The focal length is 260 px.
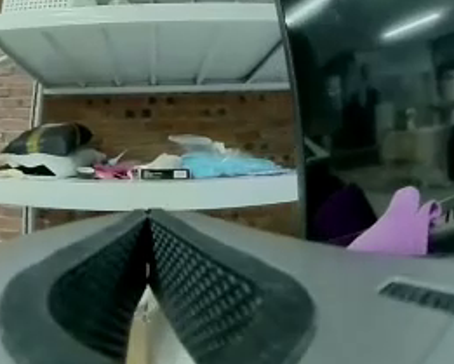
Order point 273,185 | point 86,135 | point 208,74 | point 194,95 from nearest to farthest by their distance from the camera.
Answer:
point 273,185
point 86,135
point 208,74
point 194,95

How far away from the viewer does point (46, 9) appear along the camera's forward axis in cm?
42.2

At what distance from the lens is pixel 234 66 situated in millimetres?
1018

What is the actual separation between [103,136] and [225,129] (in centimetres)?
57.3

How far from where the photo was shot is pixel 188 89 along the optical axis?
1.14 meters

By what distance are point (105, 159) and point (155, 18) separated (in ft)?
2.46

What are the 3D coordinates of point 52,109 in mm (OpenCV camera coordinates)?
(-795, -295, 1003)

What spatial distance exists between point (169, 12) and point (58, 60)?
0.47 meters

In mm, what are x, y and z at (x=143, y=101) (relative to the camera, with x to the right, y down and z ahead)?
(-377, -357, 1130)

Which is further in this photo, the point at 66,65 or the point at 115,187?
the point at 66,65

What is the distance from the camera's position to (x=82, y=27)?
18.22 inches

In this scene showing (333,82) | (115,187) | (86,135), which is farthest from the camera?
(86,135)

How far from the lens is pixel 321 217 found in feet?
0.73

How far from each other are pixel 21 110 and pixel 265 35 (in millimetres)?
1144

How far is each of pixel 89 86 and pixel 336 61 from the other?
3.612 ft

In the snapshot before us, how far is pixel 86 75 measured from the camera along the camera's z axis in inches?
33.93

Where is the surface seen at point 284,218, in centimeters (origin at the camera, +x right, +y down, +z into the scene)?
(27.4, 17.8, 137.2)

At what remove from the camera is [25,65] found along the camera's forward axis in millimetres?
685

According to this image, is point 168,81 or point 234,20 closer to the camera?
point 234,20

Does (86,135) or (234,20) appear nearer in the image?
(234,20)

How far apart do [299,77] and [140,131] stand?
1.04m

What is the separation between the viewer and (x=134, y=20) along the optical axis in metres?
0.48

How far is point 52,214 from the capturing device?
1065mm
